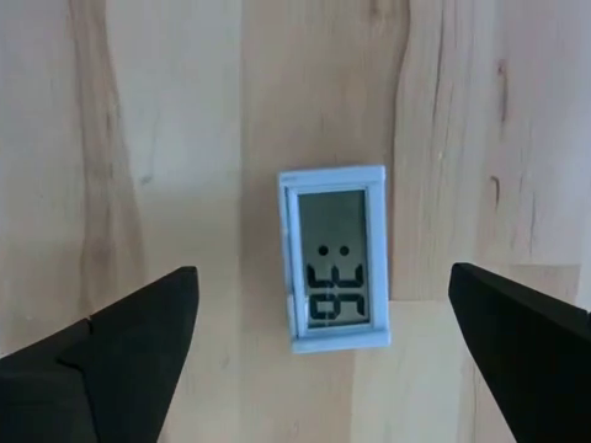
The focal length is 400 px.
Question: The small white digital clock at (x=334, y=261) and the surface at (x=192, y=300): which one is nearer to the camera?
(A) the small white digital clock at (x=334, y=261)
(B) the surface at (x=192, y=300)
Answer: B

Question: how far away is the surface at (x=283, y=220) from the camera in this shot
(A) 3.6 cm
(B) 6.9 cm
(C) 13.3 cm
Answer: C

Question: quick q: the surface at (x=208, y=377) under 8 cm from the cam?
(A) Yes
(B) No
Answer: B

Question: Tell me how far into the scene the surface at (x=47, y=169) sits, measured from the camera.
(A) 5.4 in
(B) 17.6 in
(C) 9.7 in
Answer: A

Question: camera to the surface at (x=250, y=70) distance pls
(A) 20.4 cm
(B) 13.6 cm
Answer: B

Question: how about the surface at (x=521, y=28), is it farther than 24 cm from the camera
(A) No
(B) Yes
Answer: A

